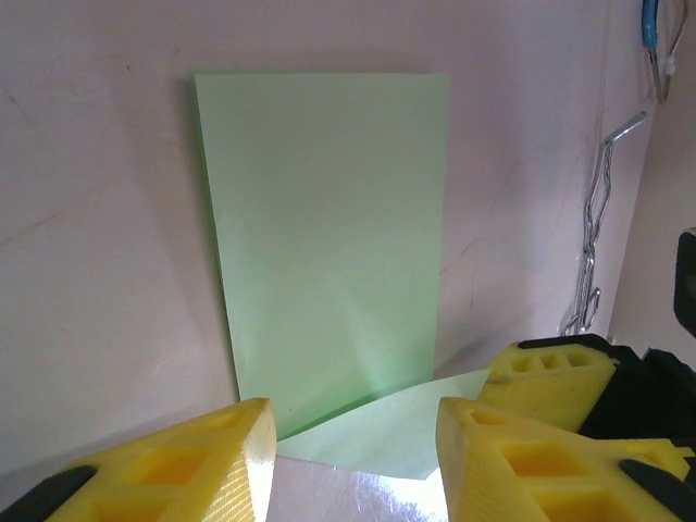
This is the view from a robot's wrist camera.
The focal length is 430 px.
depth of the surface at (521, 312)
Answer in cm.
=> 29.0 cm.
camera to the surface at (605, 246) distance pls
Answer in cm.
=> 45.5 cm.
Where along the depth axis is the surface at (525, 59), counting from the camera? Answer in cm.
=> 21.5 cm.
Find out if the surface at (314, 56) is farther than 9 cm from the camera
=> Yes.
